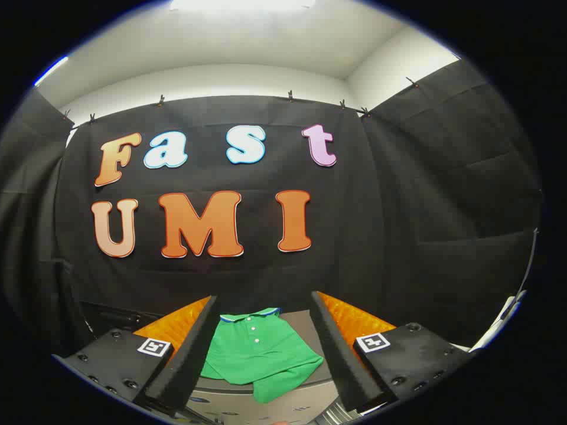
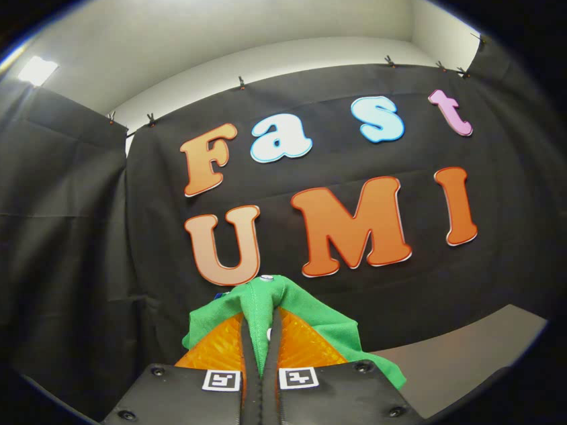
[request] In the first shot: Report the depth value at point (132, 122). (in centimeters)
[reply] 73 cm.
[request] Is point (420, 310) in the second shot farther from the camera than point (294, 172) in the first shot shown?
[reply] No.
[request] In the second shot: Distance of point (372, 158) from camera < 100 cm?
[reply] Yes.
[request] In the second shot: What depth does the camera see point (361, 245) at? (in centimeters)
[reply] 67 cm.
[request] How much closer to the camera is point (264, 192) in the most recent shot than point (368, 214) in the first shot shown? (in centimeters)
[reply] 21 cm.
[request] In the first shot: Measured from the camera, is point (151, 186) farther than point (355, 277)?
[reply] No.
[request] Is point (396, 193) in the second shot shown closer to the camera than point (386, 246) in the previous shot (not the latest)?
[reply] Yes.
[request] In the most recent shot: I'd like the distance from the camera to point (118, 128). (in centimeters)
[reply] 80 cm.
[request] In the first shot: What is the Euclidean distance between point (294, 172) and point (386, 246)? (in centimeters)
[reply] 70 cm.
